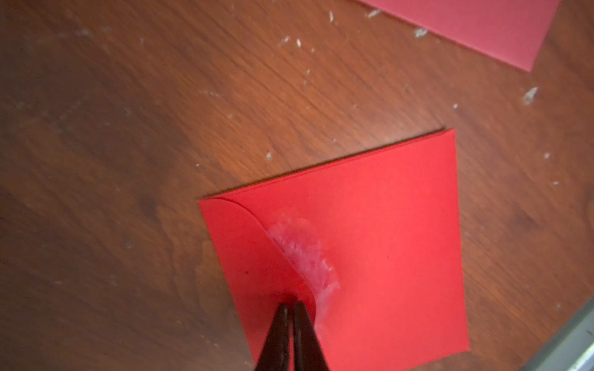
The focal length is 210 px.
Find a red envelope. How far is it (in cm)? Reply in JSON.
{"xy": [341, 236], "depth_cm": 9.4}
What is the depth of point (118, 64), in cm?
7.7
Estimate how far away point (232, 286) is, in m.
0.09
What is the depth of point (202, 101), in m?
0.08
